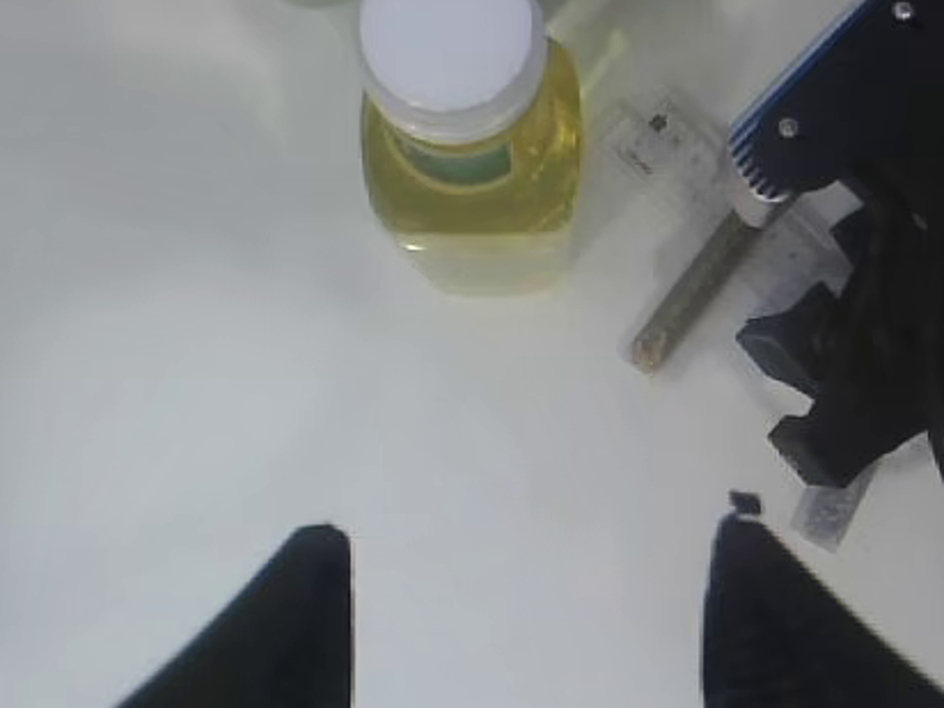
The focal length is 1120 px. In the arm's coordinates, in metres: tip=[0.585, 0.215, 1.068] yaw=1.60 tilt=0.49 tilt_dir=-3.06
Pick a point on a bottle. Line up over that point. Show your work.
Bottle: at (473, 101)
Spot straight below the gripper: (541, 489)
Gap right in the image ≈ -0.013 m
Gap up in the image ≈ 0.086 m
Image right, in the arm's axes = (cos(yaw), sin(yaw)) = (cos(1.60), sin(1.60)) = (-0.029, 1.000)
Image up, in the arm's axes = (-sin(yaw), cos(yaw)) = (-1.000, -0.029)
Move = gap right × image right + gap up × image up = -0.013 × (-0.029, 1.000) + 0.086 × (-1.000, -0.029) = (-0.086, -0.015) m
New position = tip + move = (0.585, 0.215) + (-0.086, -0.015) = (0.499, 0.200) m
Length of the move = √((-0.086)² + (-0.015)²) = 0.087 m
Lined up before moving (within 0.02 m)? 0.087 ≥ 0.02, so no
